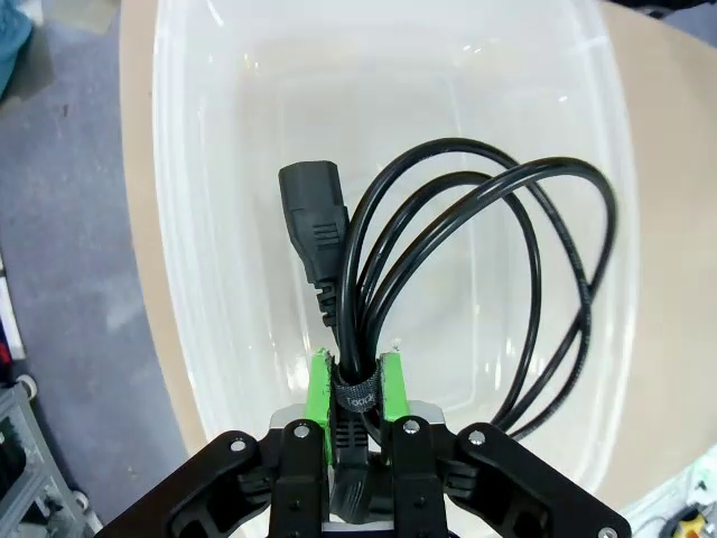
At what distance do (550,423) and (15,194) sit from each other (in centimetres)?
143.9

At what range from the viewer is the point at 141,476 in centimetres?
115.7

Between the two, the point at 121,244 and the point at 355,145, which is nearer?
the point at 355,145

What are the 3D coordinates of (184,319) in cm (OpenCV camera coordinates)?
(-11.5, 2.9, 25.4)

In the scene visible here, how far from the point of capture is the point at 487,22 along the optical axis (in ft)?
0.837

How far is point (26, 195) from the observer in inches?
37.07

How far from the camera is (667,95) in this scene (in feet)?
0.973

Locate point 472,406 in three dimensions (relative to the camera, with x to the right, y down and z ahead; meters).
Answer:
(0.090, 0.100, 0.297)

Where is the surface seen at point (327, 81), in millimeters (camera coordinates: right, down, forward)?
(-18, -123, 235)

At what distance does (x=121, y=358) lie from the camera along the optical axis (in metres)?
1.081

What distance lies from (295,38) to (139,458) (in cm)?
138.4

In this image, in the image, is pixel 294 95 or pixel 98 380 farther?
pixel 98 380

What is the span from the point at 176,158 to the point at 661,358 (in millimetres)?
489

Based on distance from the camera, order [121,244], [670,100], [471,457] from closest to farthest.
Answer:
[471,457] < [670,100] < [121,244]

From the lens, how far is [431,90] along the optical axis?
9.84 inches

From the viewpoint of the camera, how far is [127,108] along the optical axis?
0.223m

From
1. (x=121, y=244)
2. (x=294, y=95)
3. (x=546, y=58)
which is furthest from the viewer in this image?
(x=121, y=244)

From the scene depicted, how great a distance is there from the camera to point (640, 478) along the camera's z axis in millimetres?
388

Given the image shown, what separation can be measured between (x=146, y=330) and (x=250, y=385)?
0.989m

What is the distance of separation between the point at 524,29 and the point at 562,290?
214 millimetres

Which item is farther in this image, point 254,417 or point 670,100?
point 670,100

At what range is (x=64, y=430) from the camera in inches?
42.36

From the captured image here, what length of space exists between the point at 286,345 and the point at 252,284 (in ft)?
0.154
